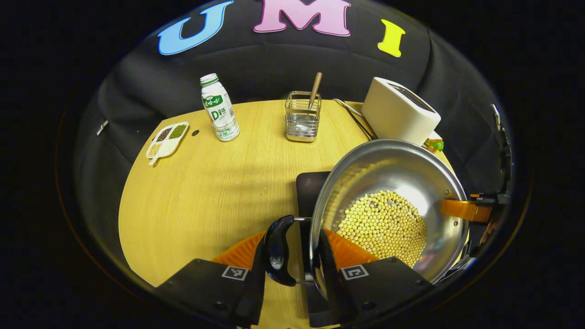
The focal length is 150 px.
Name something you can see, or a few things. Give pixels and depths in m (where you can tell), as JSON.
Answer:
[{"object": "wire-mesh utensil holder", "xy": [301, 116]}, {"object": "black loop handle", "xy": [278, 249], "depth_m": 0.107}, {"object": "small white plastic drink bottle", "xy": [218, 107], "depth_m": 0.265}, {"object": "round wooden table", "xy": [205, 192], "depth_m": 0.270}, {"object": "shiny round steel pot", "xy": [388, 183], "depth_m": 0.215}]

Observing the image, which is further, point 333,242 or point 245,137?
point 245,137

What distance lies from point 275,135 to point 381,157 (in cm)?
26.5

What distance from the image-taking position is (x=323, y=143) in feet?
1.14

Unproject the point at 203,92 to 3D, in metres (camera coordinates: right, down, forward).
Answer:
(-0.189, -0.181, 0.229)

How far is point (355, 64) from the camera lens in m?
0.39

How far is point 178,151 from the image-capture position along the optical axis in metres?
0.34

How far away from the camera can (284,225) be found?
129mm

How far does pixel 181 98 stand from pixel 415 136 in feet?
2.65

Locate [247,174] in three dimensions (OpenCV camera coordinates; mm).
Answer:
(-94, 15, 298)

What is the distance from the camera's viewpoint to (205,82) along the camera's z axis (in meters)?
0.21

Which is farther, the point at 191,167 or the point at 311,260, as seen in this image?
the point at 191,167

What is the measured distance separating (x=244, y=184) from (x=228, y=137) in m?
0.16

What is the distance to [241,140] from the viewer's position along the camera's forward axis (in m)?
0.36

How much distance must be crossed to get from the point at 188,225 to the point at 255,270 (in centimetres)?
24.7

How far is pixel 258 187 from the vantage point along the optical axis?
0.28 m

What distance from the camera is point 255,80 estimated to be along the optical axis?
45.5 centimetres

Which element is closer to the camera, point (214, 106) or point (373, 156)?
point (373, 156)
